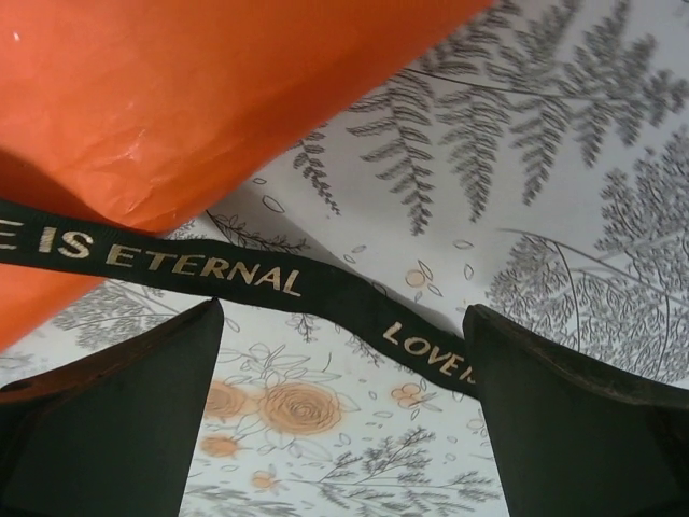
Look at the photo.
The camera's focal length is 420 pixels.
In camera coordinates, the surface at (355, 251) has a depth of 15.3 cm.
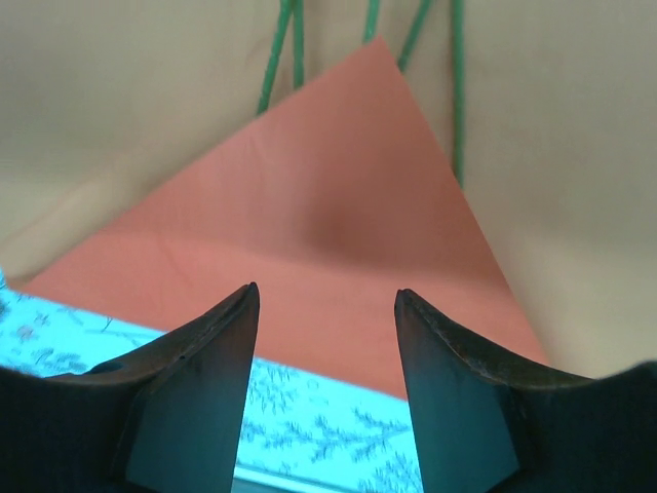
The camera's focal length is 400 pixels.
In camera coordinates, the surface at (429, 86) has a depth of 19.5 cm.
